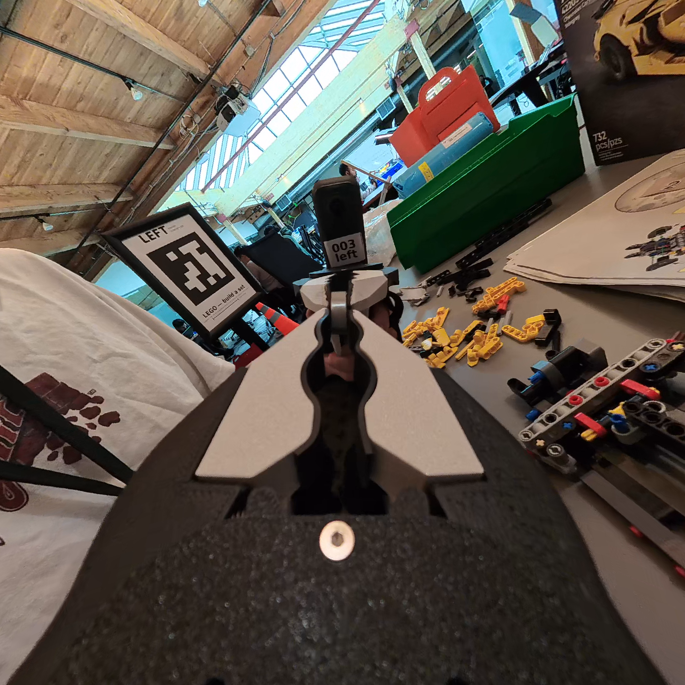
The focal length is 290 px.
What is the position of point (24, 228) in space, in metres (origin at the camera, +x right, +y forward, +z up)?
(-4.297, 3.887, 1.542)

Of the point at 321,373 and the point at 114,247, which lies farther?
the point at 114,247

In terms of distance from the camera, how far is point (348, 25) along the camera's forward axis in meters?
4.921

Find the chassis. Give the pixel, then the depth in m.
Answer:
(608, 411), 0.144 m

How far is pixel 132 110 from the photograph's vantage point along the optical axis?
376.2cm

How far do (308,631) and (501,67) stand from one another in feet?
22.277

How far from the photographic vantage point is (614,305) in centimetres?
21.7

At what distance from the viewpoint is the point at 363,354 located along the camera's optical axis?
0.102 metres

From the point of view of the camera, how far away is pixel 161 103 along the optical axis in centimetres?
404.3

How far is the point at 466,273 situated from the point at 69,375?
0.447 meters

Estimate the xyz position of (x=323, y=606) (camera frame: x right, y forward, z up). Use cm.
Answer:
(-0.3, 4.2, -3.9)

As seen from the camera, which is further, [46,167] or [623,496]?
[46,167]

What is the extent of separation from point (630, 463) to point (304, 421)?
0.161 m

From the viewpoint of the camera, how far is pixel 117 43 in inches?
117.96

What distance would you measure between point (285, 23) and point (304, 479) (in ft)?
19.225

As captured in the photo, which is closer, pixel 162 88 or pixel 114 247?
pixel 114 247

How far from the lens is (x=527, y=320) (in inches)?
9.95

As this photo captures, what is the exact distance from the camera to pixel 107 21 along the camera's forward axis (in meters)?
2.478
